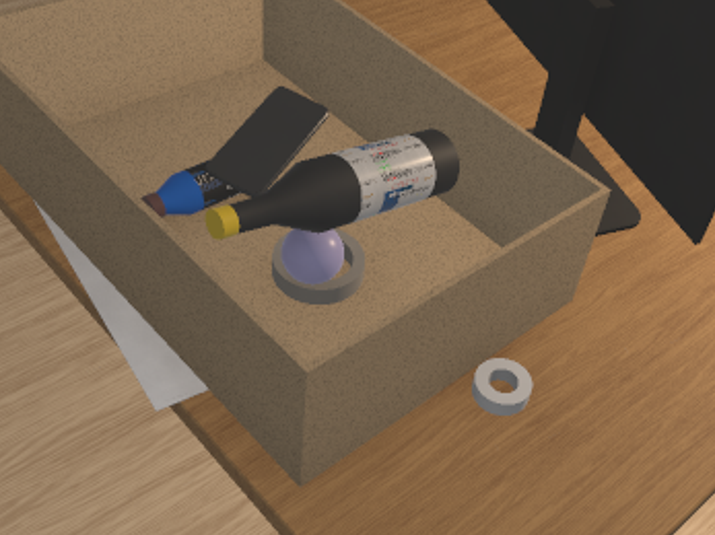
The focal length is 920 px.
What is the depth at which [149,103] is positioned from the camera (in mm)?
1252

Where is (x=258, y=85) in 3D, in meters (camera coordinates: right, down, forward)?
(-0.136, -0.254, 1.305)

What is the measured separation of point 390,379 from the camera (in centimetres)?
85.0

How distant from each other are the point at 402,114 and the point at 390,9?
1.362 feet

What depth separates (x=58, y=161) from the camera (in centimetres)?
97.8

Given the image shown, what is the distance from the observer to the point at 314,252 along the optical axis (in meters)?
0.961

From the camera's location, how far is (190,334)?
903 mm

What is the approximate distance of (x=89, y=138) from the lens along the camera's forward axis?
119.0 cm

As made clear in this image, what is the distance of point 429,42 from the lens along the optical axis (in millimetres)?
1436

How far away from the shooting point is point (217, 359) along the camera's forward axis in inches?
34.54

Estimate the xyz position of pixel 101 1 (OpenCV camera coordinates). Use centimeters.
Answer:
(-29.8, -31.4, 113.0)
